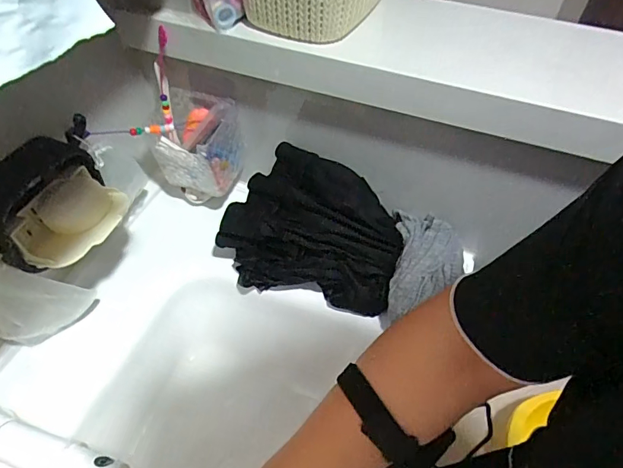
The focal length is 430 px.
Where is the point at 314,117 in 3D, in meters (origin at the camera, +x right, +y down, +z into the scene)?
(0.003, -0.139, 0.520)

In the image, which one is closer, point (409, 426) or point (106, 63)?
point (409, 426)

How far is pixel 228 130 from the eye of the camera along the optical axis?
0.545 metres

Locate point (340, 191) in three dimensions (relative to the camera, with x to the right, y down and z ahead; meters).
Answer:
(0.035, -0.051, 0.522)

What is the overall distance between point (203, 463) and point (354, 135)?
452 millimetres

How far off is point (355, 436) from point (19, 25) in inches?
13.30

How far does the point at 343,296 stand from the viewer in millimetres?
535

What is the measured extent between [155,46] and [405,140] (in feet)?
1.032

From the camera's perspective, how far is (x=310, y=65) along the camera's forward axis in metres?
0.455

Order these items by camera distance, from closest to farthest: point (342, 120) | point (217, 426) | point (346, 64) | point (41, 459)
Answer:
point (41, 459), point (346, 64), point (342, 120), point (217, 426)

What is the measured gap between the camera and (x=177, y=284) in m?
0.705

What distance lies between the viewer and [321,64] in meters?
0.448

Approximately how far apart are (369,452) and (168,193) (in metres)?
0.470

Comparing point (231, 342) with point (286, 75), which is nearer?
point (286, 75)

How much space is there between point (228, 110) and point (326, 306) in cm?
28.1

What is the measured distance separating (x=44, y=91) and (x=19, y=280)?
19.4cm

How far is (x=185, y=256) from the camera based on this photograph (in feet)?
2.286

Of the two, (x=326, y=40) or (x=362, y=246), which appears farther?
(x=362, y=246)

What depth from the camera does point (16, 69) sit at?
0.207 m

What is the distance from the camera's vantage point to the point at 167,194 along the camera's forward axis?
2.137 ft

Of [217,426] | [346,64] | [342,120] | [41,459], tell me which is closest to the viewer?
[41,459]

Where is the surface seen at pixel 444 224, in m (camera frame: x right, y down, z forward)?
(0.163, -0.011, 0.534)

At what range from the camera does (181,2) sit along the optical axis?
48.3 centimetres
